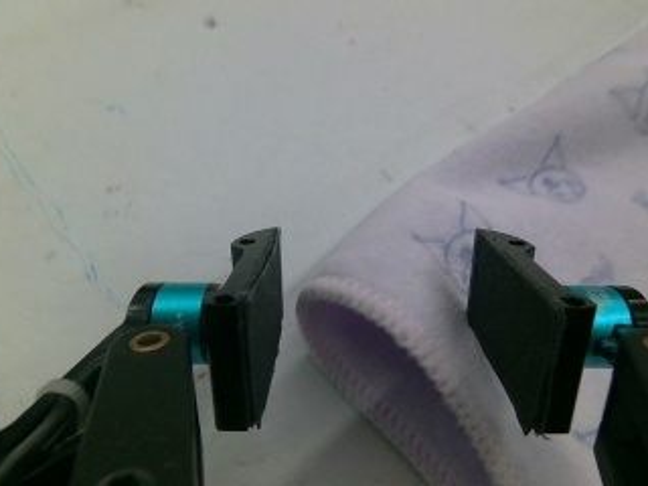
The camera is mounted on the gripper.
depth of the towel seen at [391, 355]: 88 millimetres
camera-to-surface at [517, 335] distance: 76 millimetres
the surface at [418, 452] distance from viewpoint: 85 millimetres
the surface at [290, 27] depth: 187 millimetres
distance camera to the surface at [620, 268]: 122 millimetres
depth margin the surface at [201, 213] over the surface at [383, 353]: 47 millimetres
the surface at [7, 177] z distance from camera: 136 millimetres
